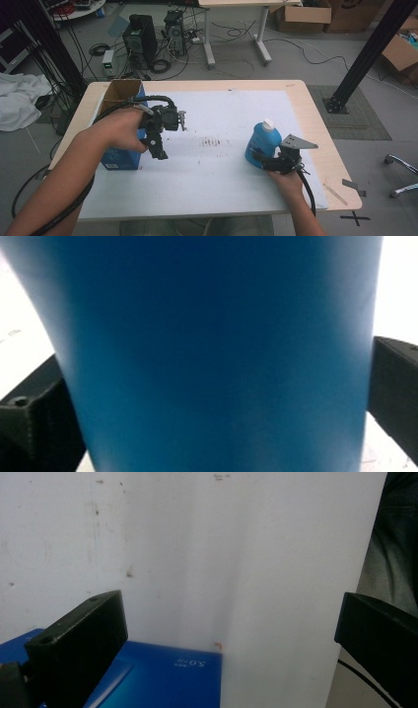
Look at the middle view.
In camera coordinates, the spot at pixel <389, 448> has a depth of 14.0 centimetres.
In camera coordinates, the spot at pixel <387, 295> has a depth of 21.6 centimetres.
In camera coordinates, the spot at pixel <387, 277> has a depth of 23.3 centimetres.
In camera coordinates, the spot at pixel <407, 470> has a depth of 13.4 centimetres.
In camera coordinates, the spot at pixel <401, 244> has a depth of 26.4 centimetres.
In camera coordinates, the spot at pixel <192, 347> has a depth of 4.9 centimetres.
